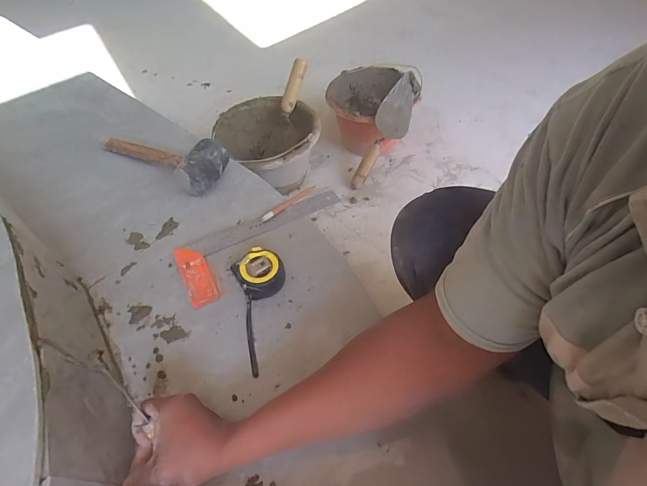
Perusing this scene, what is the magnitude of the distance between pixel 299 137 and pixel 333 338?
625 millimetres

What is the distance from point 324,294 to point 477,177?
595 mm

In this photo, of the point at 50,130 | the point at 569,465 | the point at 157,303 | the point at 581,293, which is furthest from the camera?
the point at 50,130

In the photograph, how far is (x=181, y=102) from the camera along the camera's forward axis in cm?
130.1

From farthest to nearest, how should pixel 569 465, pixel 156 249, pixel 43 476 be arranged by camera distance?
pixel 156 249, pixel 569 465, pixel 43 476

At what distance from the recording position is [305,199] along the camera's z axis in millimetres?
675

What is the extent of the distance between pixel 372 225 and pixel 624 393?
2.237 ft

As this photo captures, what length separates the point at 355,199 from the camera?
929mm

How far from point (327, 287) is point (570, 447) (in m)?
0.338

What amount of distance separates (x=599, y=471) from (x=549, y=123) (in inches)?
10.63

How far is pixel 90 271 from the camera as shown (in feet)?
1.909

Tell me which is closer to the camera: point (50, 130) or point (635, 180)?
point (635, 180)

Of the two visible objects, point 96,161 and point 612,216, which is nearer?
point 612,216

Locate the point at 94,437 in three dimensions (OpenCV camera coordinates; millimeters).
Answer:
(-225, 191, 358)

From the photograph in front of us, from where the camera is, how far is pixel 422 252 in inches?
15.19

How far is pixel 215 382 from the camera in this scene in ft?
1.567

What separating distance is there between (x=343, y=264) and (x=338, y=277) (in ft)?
0.093

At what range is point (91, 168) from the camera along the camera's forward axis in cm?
73.0

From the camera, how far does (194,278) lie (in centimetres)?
56.5

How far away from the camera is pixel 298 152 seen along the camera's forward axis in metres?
0.809

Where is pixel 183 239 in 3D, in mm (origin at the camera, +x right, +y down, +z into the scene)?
(-239, -7, 622)

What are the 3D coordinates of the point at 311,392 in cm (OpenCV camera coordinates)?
(-1.2, 15.5, 37.8)

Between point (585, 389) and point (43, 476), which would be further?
point (43, 476)
